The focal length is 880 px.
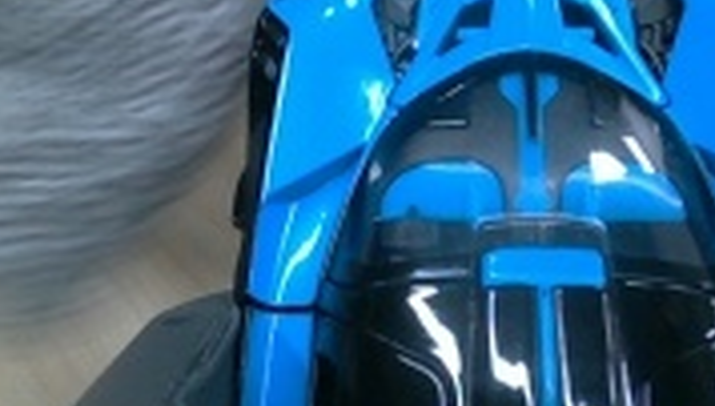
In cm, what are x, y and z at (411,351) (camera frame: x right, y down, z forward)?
(0.5, 1.4, 7.9)

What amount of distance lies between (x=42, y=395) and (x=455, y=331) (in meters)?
0.10

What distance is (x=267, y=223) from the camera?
8.5 cm

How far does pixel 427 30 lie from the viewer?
94 millimetres

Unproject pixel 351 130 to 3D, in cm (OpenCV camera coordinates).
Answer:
(0.0, -0.7, 8.9)

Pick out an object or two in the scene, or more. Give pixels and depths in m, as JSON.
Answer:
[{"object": "toy car", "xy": [544, 383], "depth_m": 0.075}]

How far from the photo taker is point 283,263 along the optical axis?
0.274 feet

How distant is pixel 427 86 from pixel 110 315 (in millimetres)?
97

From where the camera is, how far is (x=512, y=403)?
7.5cm

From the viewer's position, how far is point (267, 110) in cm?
9.3

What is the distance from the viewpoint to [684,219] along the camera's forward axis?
8.0cm

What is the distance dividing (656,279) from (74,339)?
118 millimetres

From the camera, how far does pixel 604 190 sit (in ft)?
0.27

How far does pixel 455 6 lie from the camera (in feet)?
0.31

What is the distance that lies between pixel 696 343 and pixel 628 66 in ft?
0.10
